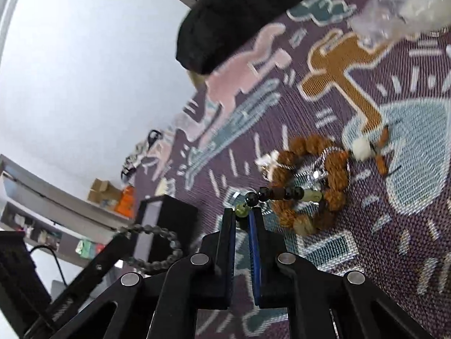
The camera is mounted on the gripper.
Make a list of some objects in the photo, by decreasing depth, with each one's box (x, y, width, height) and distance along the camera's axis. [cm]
cardboard box: [87, 179, 36, 30], 224.3 cm
black box: [134, 195, 64, 67], 29.9 cm
brown wooden bead bracelet: [271, 135, 79, 101], 17.8 cm

